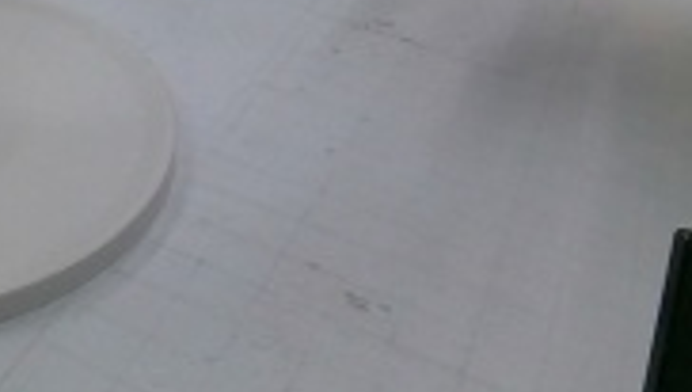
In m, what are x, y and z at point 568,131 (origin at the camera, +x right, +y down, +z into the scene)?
(0.098, -0.029, 0.409)

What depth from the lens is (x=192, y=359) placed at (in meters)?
0.26

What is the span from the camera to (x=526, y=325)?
0.31 metres

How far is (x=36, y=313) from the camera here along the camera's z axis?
25.8 cm

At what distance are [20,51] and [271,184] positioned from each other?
12.8cm

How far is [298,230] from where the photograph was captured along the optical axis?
317 mm

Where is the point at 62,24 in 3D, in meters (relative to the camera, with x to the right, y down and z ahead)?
(-0.132, -0.081, 0.370)

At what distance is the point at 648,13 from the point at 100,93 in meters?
0.34

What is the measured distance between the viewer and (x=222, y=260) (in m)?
0.30

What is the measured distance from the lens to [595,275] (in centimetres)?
33.6

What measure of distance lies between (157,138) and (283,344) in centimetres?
10.2

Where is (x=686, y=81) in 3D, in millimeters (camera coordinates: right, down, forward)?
(168, -58, 467)

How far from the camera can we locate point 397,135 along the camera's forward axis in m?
0.38

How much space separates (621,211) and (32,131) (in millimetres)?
243

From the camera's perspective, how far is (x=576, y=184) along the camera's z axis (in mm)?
378

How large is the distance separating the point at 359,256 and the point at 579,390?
0.09 meters

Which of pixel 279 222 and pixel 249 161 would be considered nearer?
pixel 279 222

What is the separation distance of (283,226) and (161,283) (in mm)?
57

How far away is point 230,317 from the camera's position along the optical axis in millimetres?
276
